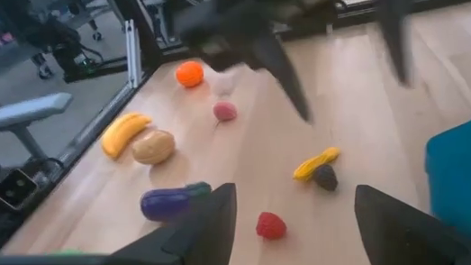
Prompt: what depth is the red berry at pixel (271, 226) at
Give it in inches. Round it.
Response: about 10 in

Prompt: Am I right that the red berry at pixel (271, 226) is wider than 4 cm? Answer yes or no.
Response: no

